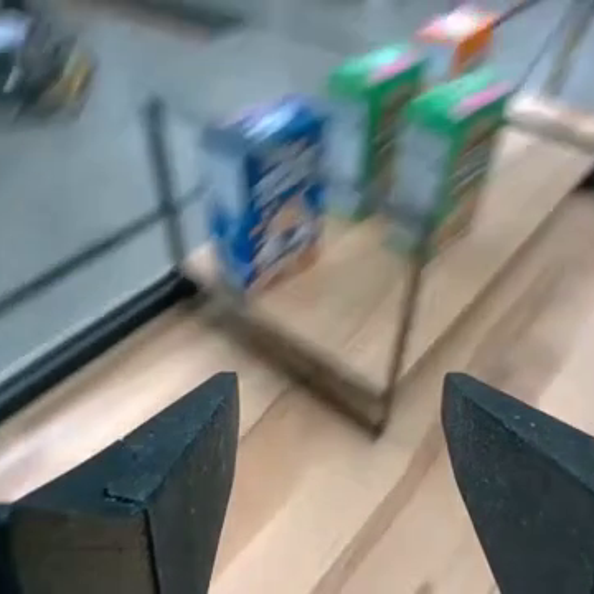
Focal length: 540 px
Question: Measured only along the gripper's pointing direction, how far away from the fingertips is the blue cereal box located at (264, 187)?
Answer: 24.3 cm.

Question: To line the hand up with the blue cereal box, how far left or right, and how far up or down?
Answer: 2.9 cm left, then 0.8 cm up.

